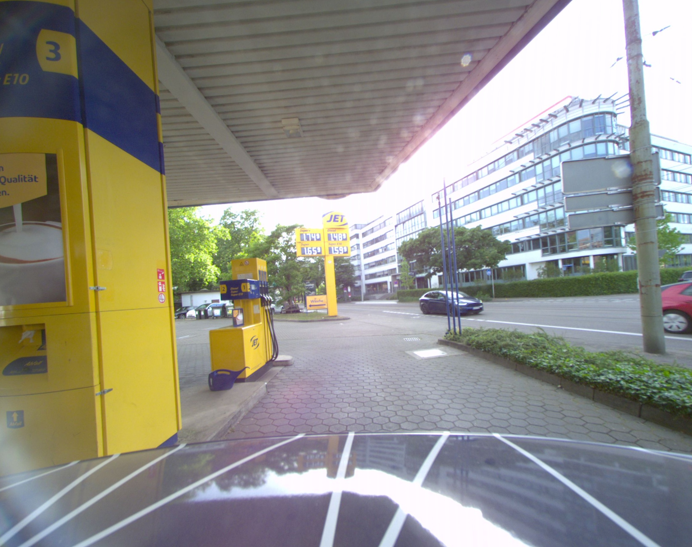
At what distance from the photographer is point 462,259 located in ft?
99.6

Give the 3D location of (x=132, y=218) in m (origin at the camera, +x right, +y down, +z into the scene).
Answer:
(-1.82, -0.46, 2.49)

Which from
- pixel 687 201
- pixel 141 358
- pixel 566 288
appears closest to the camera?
pixel 141 358

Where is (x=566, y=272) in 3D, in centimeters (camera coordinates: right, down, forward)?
(2446, -11, 3055)

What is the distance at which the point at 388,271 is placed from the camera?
71.1 m

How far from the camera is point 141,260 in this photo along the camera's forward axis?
2.54 metres

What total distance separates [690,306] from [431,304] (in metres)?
12.3

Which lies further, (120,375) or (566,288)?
(566,288)

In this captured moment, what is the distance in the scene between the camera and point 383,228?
238 ft

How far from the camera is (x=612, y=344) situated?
774 centimetres

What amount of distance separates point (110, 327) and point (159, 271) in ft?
2.36

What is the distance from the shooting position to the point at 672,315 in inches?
306

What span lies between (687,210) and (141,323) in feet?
223

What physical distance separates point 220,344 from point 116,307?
2571 millimetres

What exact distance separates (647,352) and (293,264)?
22208mm

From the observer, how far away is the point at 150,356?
2.50 meters

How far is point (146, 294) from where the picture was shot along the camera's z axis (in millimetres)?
2543

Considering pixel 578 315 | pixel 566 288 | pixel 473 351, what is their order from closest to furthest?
1. pixel 473 351
2. pixel 578 315
3. pixel 566 288

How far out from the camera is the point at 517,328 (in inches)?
457

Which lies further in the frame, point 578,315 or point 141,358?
point 578,315

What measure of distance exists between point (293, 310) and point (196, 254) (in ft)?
60.5

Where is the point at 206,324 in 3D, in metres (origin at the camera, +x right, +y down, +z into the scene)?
(-11.17, 4.13, 22.67)

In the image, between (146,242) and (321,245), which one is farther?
(321,245)
